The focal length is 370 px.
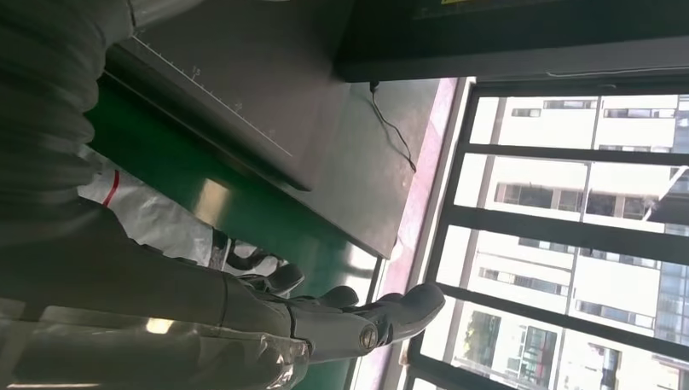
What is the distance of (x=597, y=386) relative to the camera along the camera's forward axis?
2.43m

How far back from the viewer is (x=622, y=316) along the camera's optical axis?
8.226 feet

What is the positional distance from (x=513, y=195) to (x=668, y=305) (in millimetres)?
1244

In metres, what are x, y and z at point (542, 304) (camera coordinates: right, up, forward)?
(1.495, -0.824, 2.736)

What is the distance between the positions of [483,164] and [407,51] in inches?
123.17

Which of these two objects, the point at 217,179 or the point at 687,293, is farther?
the point at 687,293

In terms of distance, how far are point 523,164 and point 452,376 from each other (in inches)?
72.41

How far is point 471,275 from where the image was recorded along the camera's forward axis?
3025 mm

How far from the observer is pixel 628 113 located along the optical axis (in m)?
2.96

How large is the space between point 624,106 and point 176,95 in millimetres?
3689

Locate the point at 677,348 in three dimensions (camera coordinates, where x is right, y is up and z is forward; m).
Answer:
(2.141, -0.988, 2.327)

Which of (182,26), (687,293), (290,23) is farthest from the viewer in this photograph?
(687,293)

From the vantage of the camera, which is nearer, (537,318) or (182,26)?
(182,26)

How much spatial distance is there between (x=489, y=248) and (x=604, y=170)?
1068mm

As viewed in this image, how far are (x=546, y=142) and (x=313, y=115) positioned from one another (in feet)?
10.72

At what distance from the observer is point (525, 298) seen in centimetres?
279.9

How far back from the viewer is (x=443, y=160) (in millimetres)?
3151

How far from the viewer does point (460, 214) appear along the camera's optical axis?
10.391 feet

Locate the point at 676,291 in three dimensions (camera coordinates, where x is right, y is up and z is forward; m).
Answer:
(2.227, -0.647, 2.431)

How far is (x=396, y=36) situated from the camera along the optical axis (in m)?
0.42

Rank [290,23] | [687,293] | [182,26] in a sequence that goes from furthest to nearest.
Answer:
1. [687,293]
2. [290,23]
3. [182,26]

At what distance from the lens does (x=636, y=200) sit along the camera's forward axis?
8.886 feet

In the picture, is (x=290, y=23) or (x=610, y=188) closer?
(x=290, y=23)
